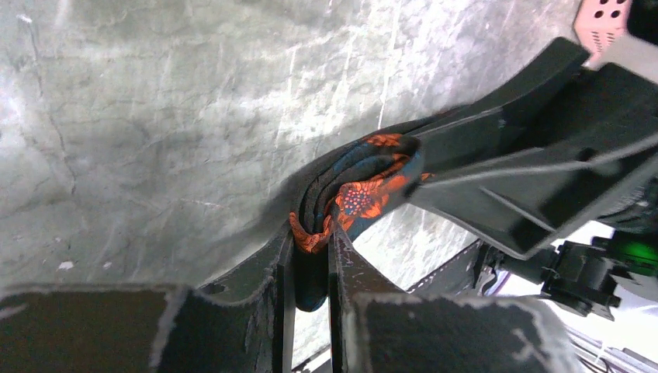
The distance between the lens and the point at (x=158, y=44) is 10 cm.
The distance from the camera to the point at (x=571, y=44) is 18 cm.
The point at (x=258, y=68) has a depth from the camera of 13 cm.
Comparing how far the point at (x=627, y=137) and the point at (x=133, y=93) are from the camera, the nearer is the point at (x=133, y=93).
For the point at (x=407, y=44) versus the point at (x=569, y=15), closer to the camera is the point at (x=407, y=44).
